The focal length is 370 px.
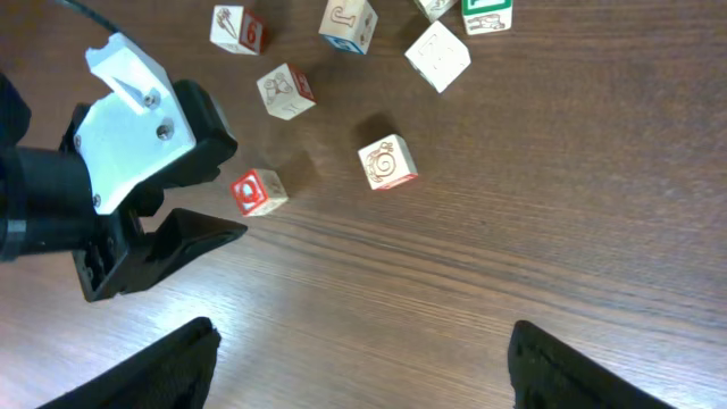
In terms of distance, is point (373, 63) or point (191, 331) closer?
point (191, 331)

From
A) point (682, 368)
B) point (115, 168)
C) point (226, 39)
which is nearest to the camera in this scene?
point (115, 168)

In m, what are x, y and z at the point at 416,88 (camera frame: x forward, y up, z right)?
(0.283, 0.089, 0.043)

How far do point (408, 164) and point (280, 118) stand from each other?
0.132 metres

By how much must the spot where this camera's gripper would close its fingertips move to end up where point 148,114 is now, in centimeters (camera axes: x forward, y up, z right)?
(8.7, 7.9, -10.5)

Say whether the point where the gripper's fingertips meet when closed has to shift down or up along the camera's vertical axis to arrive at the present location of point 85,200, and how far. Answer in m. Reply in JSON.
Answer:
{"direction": "up", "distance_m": 0.036}

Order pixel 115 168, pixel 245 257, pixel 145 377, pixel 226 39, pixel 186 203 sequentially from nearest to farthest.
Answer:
pixel 145 377 → pixel 115 168 → pixel 226 39 → pixel 245 257 → pixel 186 203

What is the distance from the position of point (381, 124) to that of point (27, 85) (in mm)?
469

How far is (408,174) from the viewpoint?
0.851ft

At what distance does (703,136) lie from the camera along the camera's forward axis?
0.728 feet

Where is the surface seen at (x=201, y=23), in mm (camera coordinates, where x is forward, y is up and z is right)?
(357, 176, -155)

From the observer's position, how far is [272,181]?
0.315 metres

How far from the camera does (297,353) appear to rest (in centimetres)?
32.6

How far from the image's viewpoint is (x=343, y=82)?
0.304 metres

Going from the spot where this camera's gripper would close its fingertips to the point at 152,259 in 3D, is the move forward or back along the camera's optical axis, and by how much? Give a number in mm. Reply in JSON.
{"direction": "forward", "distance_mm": 119}

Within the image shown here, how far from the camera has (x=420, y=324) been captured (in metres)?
0.285

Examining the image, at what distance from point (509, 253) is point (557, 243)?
32 mm

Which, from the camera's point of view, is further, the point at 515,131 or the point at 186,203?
the point at 186,203

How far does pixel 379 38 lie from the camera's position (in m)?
0.292

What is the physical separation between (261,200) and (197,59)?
6.73 inches

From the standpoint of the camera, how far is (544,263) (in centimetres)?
25.4

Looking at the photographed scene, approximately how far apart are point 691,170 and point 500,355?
0.557ft

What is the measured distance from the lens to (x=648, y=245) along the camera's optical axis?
0.232 metres

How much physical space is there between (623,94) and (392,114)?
0.154 meters

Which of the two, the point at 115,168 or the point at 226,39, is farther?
the point at 226,39

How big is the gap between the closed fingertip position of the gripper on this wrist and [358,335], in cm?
22.2

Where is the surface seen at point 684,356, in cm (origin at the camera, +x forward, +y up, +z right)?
(22.7, -9.5, 20.1)
